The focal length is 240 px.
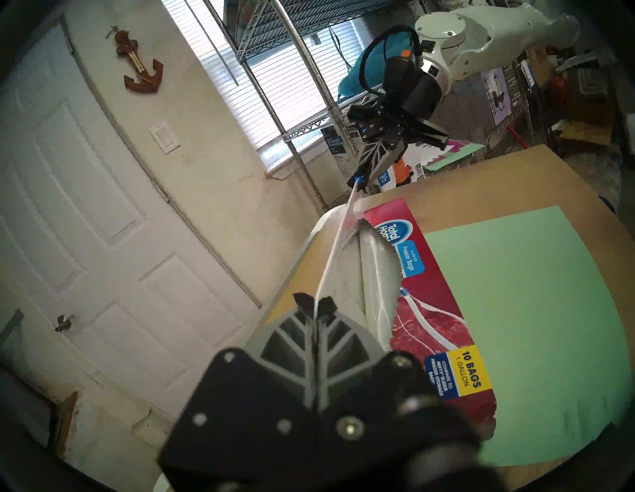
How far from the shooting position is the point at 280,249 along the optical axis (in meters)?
1.19

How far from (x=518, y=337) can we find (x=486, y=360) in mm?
34

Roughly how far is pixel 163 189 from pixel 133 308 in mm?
557

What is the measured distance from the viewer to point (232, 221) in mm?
1064

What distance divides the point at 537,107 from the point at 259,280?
189.4 cm

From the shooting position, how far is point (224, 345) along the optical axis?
122.8cm

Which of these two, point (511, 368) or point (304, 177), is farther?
point (304, 177)

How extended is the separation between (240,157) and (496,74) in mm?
1254

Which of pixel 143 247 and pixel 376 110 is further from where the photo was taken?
pixel 143 247

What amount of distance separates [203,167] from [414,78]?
911 millimetres

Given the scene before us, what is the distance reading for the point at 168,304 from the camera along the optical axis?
1055 millimetres

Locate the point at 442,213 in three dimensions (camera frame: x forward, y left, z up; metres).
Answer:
(0.366, -0.198, 0.048)

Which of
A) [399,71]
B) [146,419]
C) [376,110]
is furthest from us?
[146,419]

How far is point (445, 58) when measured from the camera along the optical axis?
0.29 m

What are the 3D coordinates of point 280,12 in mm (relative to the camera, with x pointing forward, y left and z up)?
(493, 87, 566)

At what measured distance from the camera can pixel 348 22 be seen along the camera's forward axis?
1.12 m

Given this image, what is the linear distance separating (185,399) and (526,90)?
2.58 meters

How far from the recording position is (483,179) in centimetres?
38.3

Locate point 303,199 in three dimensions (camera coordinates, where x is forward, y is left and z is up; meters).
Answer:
(1.177, 0.061, 0.222)

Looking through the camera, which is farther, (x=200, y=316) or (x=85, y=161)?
(x=200, y=316)

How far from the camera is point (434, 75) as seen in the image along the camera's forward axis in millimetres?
285

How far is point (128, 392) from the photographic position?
3.408 feet

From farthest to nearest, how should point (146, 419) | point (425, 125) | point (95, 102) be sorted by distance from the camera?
1. point (146, 419)
2. point (95, 102)
3. point (425, 125)
